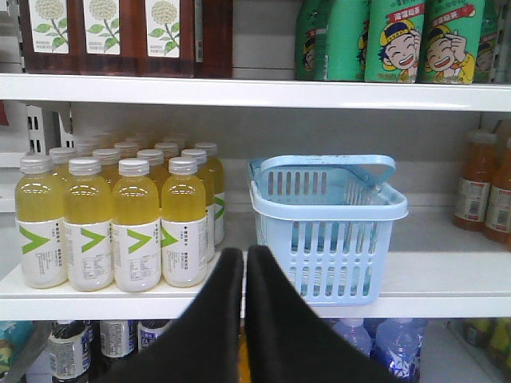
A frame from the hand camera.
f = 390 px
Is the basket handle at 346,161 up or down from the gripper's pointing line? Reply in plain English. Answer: To aim directly at the basket handle at 346,161, the end effector must shift, in its own frame, down.
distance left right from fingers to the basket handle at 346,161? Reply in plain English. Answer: Probably 0.130 m to the right.
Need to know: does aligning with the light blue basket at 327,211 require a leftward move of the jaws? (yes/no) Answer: No
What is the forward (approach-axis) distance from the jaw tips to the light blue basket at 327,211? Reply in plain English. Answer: Still 0.317 m.
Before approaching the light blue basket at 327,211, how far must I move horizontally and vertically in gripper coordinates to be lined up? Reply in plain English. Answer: The gripper should go 0.103 m to the right and 0.139 m down.
